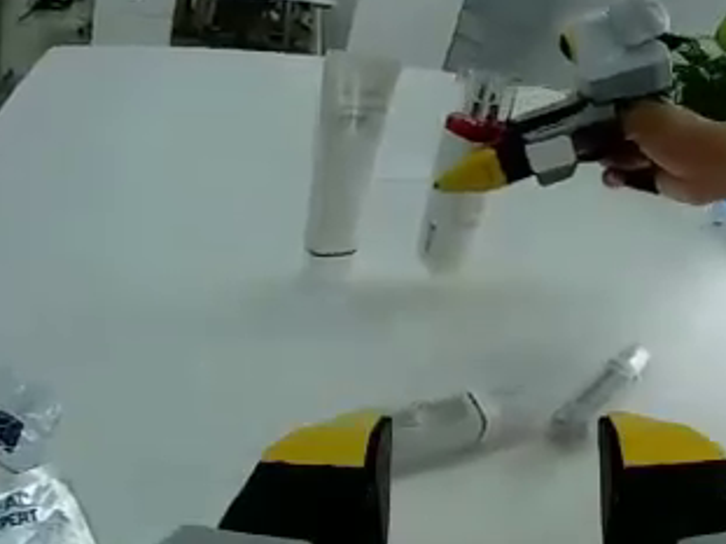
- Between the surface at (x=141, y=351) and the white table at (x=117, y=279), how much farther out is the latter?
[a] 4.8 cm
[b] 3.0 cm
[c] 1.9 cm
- a
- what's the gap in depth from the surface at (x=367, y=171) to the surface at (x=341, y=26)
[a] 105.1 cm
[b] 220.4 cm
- b
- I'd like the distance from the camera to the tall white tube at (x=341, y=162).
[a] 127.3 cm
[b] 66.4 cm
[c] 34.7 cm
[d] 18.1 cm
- c
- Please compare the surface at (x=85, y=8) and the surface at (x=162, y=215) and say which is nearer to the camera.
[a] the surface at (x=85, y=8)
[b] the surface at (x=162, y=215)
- b
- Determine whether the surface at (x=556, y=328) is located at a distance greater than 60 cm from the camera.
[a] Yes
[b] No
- b
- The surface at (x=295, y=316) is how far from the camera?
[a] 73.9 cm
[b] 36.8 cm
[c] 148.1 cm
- b
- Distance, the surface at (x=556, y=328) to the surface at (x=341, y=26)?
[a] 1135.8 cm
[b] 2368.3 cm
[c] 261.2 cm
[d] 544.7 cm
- c
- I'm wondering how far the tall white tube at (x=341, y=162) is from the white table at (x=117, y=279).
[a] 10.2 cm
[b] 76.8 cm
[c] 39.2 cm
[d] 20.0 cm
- d
